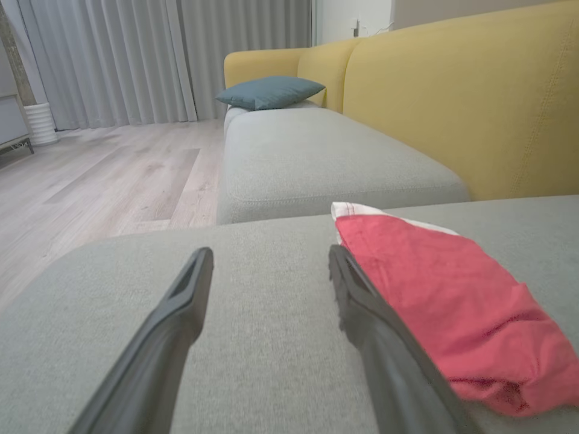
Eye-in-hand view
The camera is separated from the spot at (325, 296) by 0.278 metres.
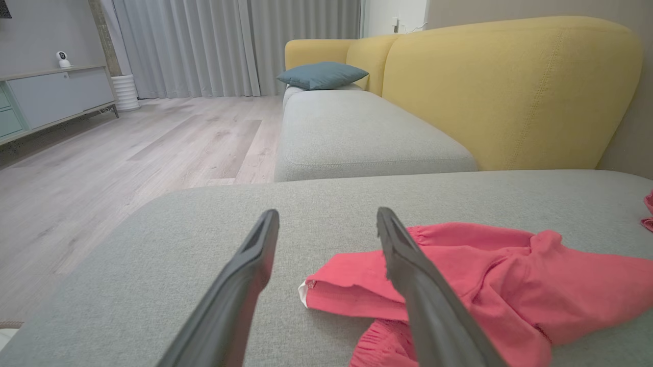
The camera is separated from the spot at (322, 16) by 3.137 metres.
